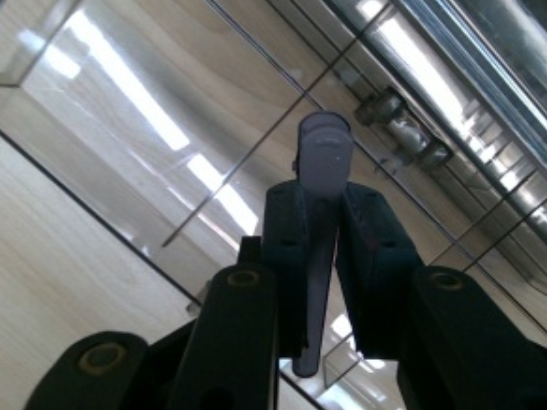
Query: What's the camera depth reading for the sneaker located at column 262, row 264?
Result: No sneaker in view, so I can't say.
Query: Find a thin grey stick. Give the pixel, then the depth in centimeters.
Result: column 321, row 178, 9.3 centimetres
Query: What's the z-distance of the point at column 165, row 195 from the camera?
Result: 21.0 centimetres from the camera.
